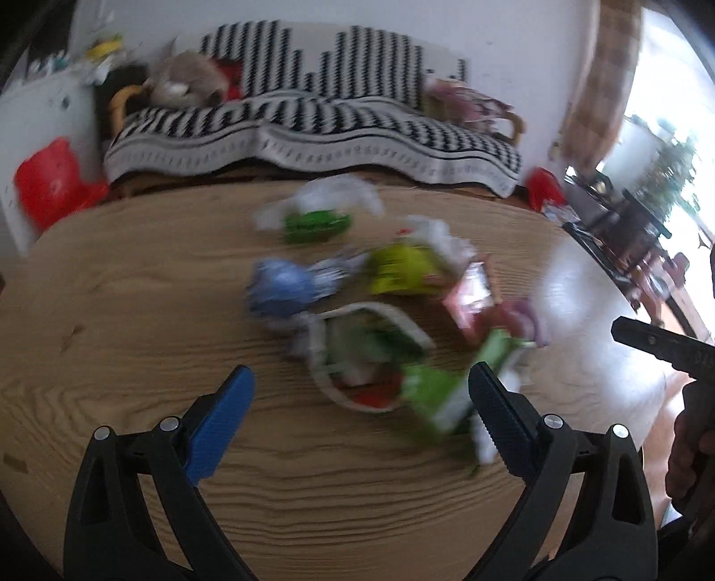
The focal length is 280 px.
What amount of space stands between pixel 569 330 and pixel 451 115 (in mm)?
1156

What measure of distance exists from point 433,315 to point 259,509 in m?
0.222

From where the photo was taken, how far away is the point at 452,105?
0.995 metres

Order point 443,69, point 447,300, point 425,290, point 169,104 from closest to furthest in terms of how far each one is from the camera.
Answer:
point 447,300, point 425,290, point 169,104, point 443,69

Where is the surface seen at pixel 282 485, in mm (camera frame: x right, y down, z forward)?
(-48, 124, 137)

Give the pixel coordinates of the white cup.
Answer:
[402, 322]

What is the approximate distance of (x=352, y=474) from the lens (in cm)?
15.0

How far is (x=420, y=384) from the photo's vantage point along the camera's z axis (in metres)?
0.158

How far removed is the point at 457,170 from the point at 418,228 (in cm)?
81.6

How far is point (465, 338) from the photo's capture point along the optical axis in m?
0.218

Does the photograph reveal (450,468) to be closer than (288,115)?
Yes

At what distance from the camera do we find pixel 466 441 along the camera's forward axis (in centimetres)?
17.4

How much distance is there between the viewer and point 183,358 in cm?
18.4

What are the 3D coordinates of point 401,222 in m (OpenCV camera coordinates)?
(0.061, -0.095, 0.376)

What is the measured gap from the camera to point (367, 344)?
6.96 inches

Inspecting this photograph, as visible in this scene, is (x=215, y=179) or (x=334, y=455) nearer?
(x=334, y=455)

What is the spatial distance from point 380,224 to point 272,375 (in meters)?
0.247

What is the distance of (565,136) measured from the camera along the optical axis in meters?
1.549
